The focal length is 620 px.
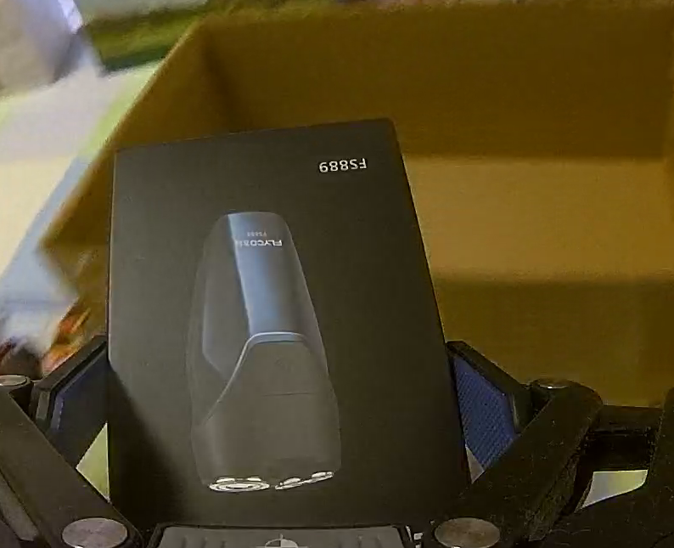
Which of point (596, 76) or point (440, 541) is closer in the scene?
point (440, 541)

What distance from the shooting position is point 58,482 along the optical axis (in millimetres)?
68

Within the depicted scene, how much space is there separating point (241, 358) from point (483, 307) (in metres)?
0.14

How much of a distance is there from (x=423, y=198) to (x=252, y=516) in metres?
0.35

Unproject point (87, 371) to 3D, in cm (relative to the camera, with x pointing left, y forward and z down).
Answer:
(4.8, 11.6, 2.0)

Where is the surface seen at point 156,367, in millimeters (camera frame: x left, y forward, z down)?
(35, 121, 19)

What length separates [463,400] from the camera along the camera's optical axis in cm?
12.0

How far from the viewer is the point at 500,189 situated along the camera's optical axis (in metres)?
0.43

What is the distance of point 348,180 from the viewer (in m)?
0.14

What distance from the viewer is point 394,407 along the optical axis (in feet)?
0.39

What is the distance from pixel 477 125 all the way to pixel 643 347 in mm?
229

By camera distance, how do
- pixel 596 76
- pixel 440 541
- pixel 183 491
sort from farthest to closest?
1. pixel 596 76
2. pixel 183 491
3. pixel 440 541

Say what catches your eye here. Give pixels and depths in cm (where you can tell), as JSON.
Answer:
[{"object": "cardboard box", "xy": [452, 257]}, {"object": "shaver box", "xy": [274, 317], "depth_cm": 12.0}]

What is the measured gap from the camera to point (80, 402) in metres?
0.11

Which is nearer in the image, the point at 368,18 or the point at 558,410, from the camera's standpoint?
the point at 558,410

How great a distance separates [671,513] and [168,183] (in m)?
0.12

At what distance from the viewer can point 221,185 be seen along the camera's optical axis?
13.8cm

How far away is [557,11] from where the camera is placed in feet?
1.13
